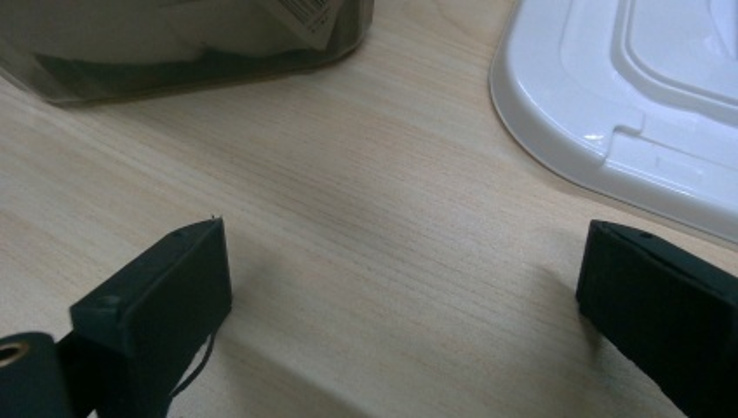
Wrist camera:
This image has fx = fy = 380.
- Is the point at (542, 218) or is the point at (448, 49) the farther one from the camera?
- the point at (448, 49)
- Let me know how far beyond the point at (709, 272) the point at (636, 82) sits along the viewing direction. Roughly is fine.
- 60 mm
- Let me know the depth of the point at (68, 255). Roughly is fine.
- 106 mm
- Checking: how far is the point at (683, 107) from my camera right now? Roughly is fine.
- 119 mm
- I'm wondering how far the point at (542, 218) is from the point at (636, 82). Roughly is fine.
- 58 mm
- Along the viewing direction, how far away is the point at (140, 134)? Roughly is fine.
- 125 mm
